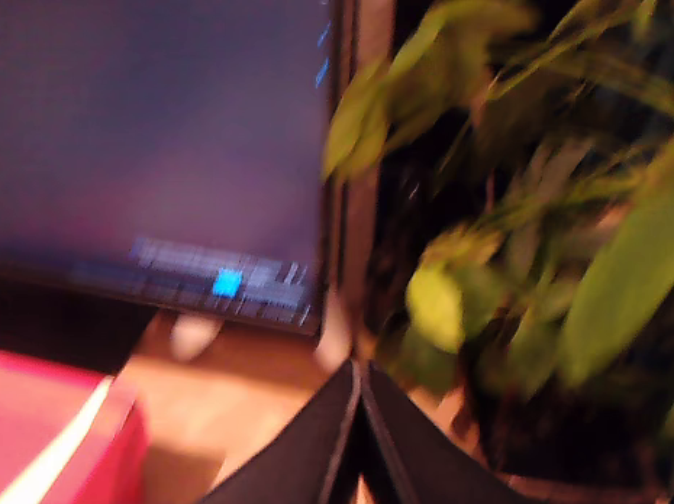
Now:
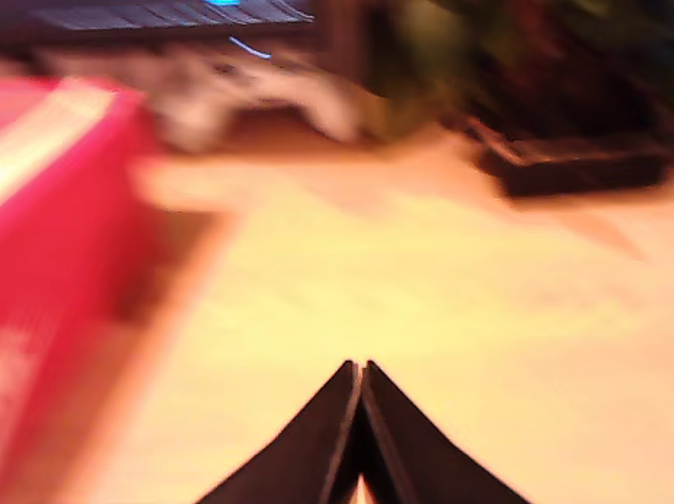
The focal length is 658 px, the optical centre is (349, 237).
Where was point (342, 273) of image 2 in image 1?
out of view
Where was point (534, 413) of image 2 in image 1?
out of view
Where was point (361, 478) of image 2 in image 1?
on the gripper
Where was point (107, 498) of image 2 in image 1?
out of view
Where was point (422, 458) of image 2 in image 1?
on the gripper
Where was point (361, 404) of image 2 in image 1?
on the gripper
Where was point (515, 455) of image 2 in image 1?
out of view
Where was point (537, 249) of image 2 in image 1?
out of view
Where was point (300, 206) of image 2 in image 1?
hidden
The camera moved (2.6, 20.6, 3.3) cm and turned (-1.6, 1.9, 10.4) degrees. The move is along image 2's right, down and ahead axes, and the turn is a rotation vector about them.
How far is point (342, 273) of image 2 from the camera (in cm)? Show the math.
Same point in image 1: out of view, so can't triangulate
Estimated depth ≈ 38.2 cm
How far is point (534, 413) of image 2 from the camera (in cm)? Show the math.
Same point in image 1: out of view, so can't triangulate
Estimated depth ≈ 28.8 cm
